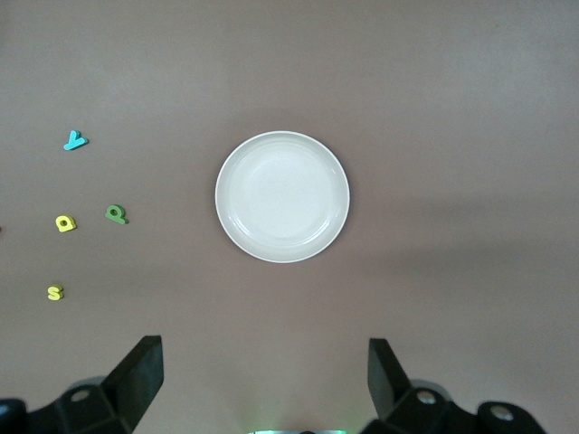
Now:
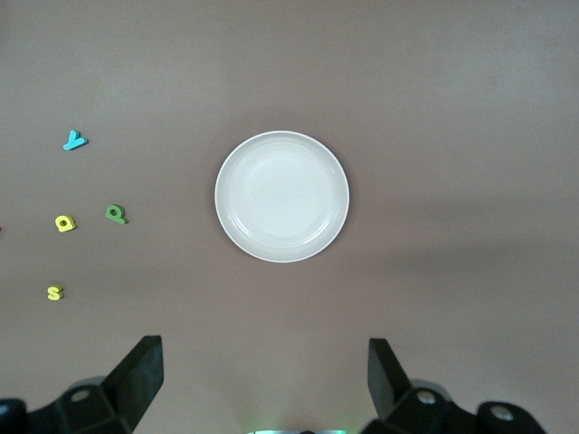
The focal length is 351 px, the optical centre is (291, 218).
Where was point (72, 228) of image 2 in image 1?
[73, 228]
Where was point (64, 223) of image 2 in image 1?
[65, 223]
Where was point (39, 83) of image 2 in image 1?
[39, 83]
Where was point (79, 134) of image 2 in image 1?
[79, 134]
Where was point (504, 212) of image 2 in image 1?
[504, 213]
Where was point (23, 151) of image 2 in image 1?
[23, 151]
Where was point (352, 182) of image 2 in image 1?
[352, 182]
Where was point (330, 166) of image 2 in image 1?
[331, 167]
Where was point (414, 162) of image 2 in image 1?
[415, 162]
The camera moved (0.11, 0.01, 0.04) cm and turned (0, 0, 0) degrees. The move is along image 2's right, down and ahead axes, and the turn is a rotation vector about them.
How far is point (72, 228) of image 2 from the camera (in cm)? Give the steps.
Same point in image 1: (73, 228)
Lens distortion: small
Corrected for the turn = (73, 228) rotated by (0, 0, 0) degrees = (73, 228)
Shift in x = 73 - 72 = 1 px, too small to triangulate
Estimated depth: about 55.5 cm
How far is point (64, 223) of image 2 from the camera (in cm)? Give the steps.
Same point in image 1: (65, 223)
Lens distortion: small
Corrected for the turn = (65, 223) rotated by (0, 0, 0) degrees = (65, 223)
Shift in x = 65 - 64 = 1 px, too small to triangulate
Estimated depth: about 56.0 cm
